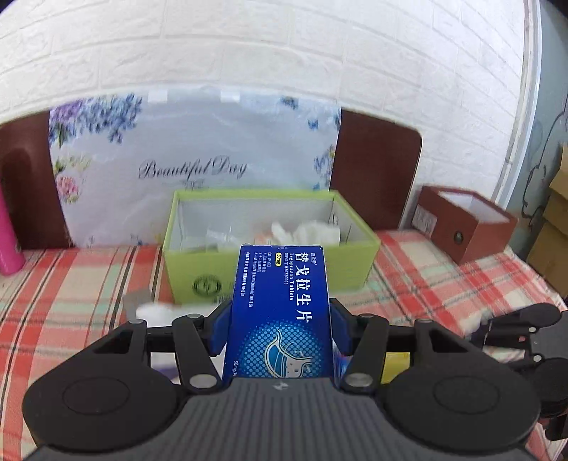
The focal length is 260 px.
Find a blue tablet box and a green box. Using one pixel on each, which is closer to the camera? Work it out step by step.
Blue tablet box: pixel (280, 301), depth ≈ 13.3 cm
Green box: pixel (199, 262), depth ≈ 28.8 cm
Comparison: 13.3 < 28.8
Closer: blue tablet box
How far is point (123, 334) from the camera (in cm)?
8.1
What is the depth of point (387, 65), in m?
0.392
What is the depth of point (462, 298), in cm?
39.9
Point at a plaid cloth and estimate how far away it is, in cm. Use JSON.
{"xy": [71, 301], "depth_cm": 28.0}
